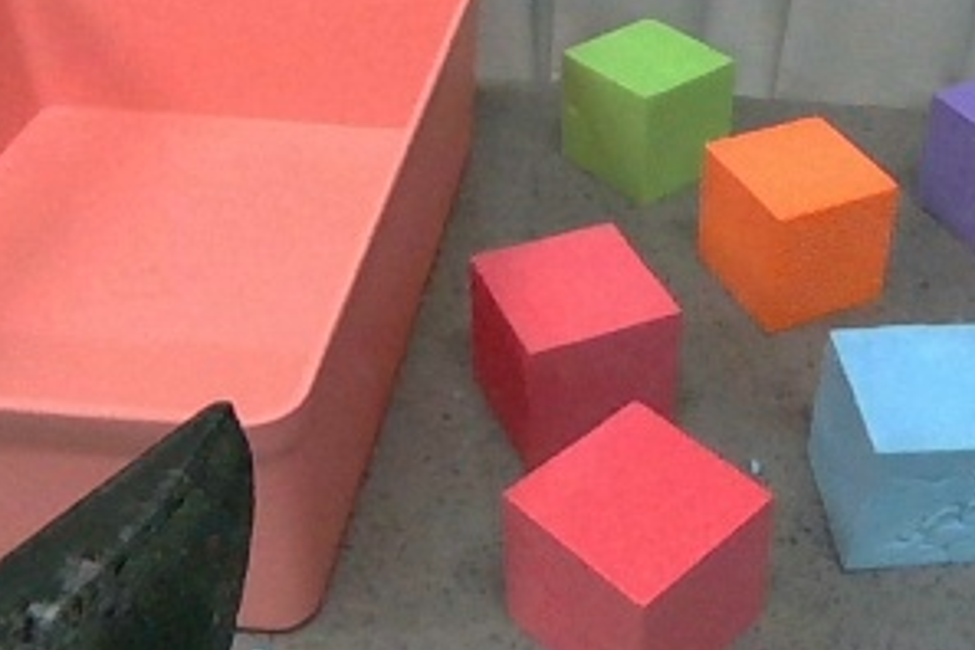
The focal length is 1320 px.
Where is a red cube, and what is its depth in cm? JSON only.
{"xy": [638, 540], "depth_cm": 38.2}
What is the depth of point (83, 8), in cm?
64.1
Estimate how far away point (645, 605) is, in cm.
36.4
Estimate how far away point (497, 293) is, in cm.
47.4
